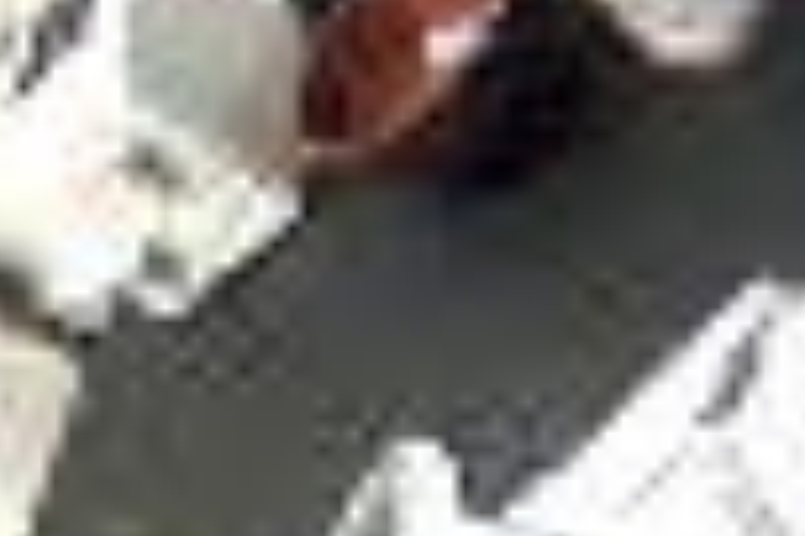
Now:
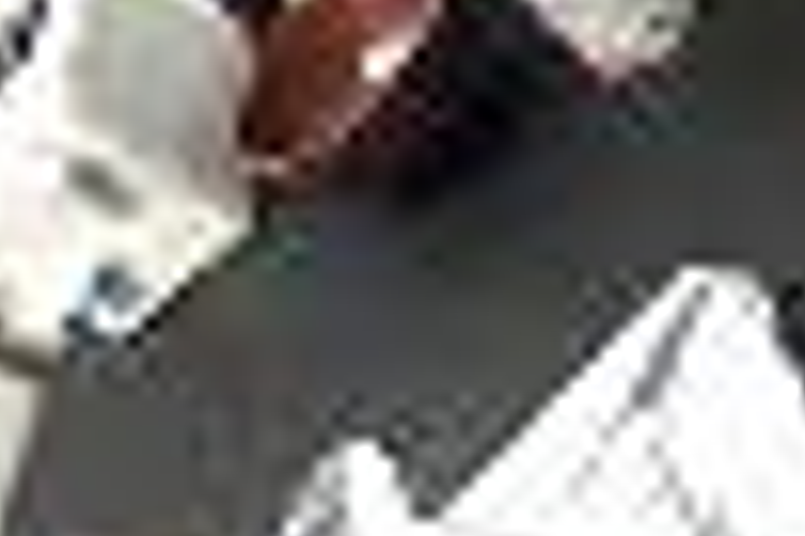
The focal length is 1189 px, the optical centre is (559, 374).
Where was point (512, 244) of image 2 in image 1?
[577, 241]
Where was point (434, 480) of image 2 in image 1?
[495, 484]
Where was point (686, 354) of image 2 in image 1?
[761, 366]
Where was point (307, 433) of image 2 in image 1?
[360, 429]
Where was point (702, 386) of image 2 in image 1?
[778, 399]
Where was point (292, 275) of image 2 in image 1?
[347, 265]
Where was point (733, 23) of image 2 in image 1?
out of view
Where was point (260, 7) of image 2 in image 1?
out of view
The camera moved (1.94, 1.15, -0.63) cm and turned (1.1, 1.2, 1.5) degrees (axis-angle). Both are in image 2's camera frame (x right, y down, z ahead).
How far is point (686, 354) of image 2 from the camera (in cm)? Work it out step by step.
In image 1: (761, 366)
Lens distortion: small
Without the rotation = (761, 366) rotated by (-1.1, -1.2, -1.5) degrees = (735, 384)
Disparity in x = 735 - 686 = 49 px
Pixels from centre = 735 - 559 = 176 px
Depth = (focal length · move right - pixels from centre · move ahead) / disparity = (1189 · 1.94 - 176 · (-0.63)) / 49 = (2306.66 - (-110.88)) / 49 = 2417.54 / 49 = 49.3 cm
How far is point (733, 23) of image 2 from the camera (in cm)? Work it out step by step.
In image 1: out of view, so can't triangulate
Depth by eye ≈ 61.1 cm
